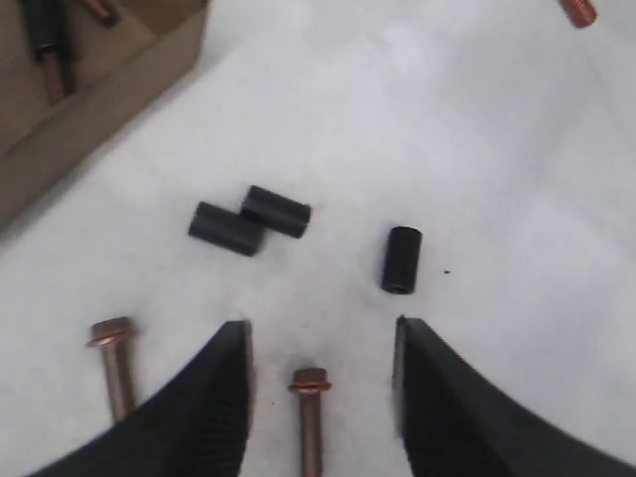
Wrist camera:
dist point (364,273) to point (264,450) in cm? Leave out the unit.
Answer:
9.8
Could you work out the distance between point (606,300) and point (532,137) in cm? Leave out the unit.
Answer:
11.2
Is point (264,450) more distant from the camera than 40 cm?
Answer:
no
What depth does the camera see point (542,228) at in cm? Leave out the unit.
Answer:
30.4
quick check: point (364,273) or point (609,50) closer to cam?
Answer:
point (364,273)
